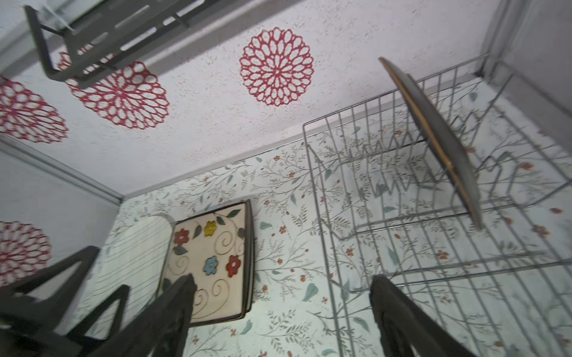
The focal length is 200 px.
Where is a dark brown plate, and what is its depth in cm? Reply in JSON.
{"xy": [447, 149], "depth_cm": 18.3}
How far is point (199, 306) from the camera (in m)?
0.374
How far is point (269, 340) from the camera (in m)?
0.338
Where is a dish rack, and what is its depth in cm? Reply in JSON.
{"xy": [487, 280], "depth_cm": 27.7}
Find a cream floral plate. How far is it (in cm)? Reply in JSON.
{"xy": [211, 247], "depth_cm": 43.9}
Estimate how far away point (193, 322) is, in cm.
35.9
